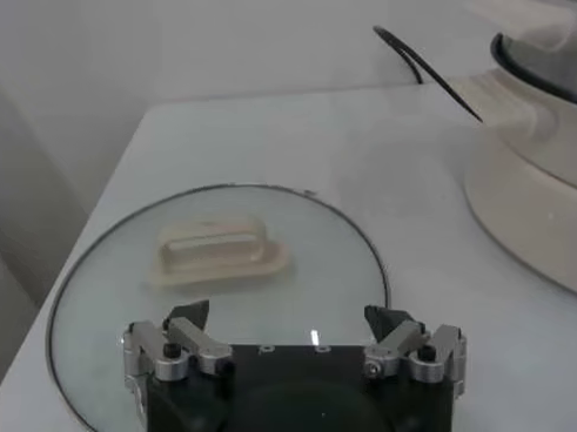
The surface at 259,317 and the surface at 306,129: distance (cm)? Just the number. 32.6
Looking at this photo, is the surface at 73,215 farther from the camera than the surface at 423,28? yep
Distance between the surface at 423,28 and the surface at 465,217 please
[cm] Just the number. 35.1
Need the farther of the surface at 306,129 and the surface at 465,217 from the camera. surface at 306,129
